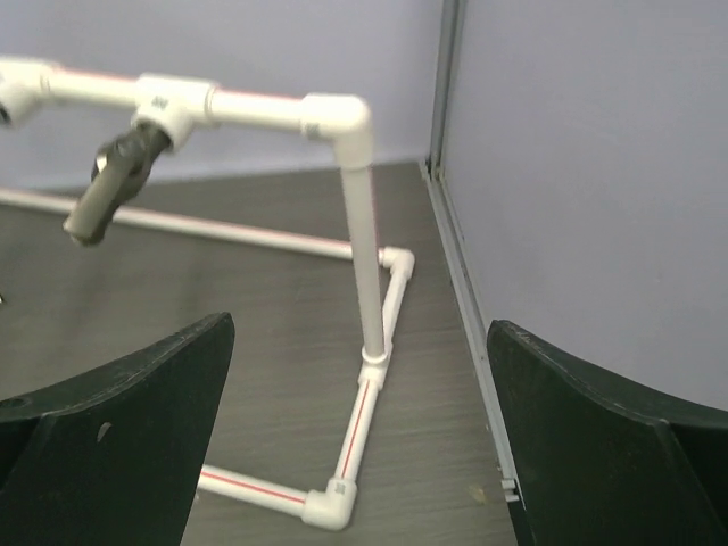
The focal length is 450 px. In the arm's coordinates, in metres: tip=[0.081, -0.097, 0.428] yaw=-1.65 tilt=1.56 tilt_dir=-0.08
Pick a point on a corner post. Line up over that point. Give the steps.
Corner post: at (364, 250)
Where the gripper would land: (375, 538)
Error right in the picture ≈ -0.006 m
Error up in the picture ≈ 0.197 m
Picture right, in the arm's axes = (cos(yaw), sin(yaw)) = (cos(-1.65), sin(-1.65)) = (-0.079, -0.997)
Picture up, in the arm's axes = (-sin(yaw), cos(yaw)) = (0.997, -0.079)
Move = error right × picture right + error up × picture up = -0.006 × (-0.079, -0.997) + 0.197 × (0.997, -0.079) = (0.197, -0.010) m
New position = tip + move = (0.081, -0.097) + (0.197, -0.010) = (0.278, -0.107) m
Distance to move = √(0.197² + (-0.010)²) = 0.197 m
Lined up already (within 0.02 m)? 0.197 ≥ 0.02, so no
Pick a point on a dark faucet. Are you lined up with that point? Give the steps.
Dark faucet: at (108, 188)
Where the gripper would land: (375, 538)
Error right in the picture ≈ -0.139 m
Error up in the picture ≈ 0.107 m
Picture right, in the arm's axes = (cos(yaw), sin(yaw)) = (cos(-1.65), sin(-1.65)) = (-0.079, -0.997)
Picture up, in the arm's axes = (-sin(yaw), cos(yaw)) = (0.997, -0.079)
Move = error right × picture right + error up × picture up = -0.139 × (-0.079, -0.997) + 0.107 × (0.997, -0.079) = (0.118, 0.130) m
New position = tip + move = (0.081, -0.097) + (0.118, 0.130) = (0.199, 0.033) m
Distance to move = √(0.118² + 0.130²) = 0.176 m
Lined up (within 0.02 m)? 0.176 ≥ 0.02, so no
